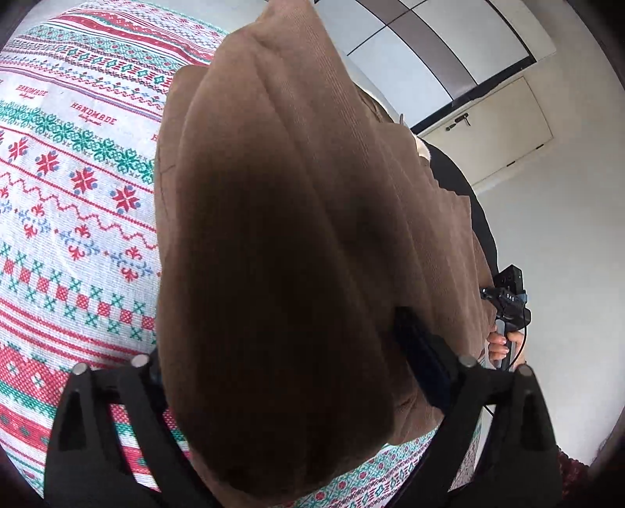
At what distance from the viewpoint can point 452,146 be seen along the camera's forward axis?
7.071 feet

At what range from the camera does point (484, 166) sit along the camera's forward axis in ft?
6.783

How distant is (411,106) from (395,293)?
2.280 meters

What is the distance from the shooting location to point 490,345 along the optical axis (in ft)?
1.052

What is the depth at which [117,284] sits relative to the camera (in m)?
0.084

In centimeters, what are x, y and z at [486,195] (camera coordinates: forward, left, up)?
(215.8, -214.1, 61.6)

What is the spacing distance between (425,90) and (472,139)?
90.4 centimetres

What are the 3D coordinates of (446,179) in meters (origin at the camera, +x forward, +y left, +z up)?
(0.710, -0.502, 0.238)

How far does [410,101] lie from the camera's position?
1.715 m

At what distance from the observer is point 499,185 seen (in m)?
2.017

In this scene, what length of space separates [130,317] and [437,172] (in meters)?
0.871

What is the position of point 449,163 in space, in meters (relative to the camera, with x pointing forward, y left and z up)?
(0.774, -0.570, 0.330)

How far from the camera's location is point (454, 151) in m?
2.172

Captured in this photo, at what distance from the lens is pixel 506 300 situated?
0.320 meters

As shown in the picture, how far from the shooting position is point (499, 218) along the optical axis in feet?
6.210
